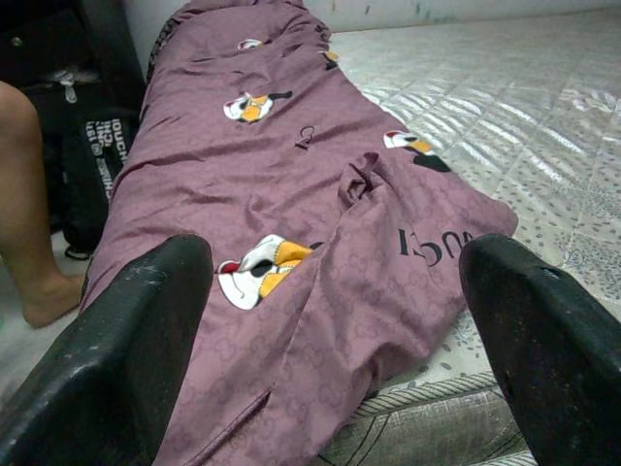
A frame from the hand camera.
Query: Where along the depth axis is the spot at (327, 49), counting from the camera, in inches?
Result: It's about 42.0 in away.
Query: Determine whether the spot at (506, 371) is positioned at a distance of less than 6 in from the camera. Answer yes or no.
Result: Yes.
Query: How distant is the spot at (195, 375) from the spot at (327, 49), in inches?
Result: Somewhere around 39.9 in.
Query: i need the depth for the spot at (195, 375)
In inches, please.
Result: Depth: 9.7 in.
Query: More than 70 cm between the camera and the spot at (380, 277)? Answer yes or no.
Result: No.
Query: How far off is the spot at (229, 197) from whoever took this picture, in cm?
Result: About 46.0 cm.
